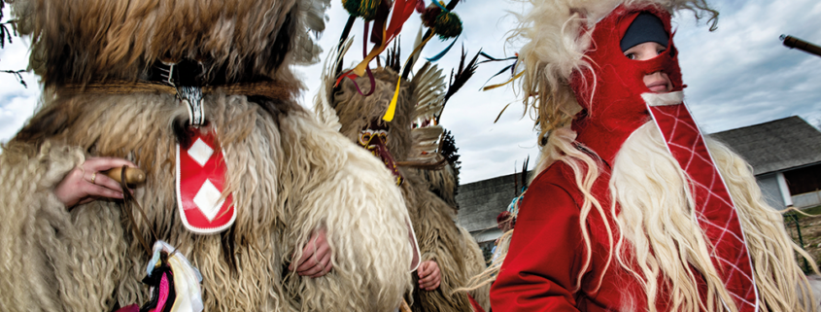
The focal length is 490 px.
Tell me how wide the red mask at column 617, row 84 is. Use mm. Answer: 210mm
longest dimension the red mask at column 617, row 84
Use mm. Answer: 300mm
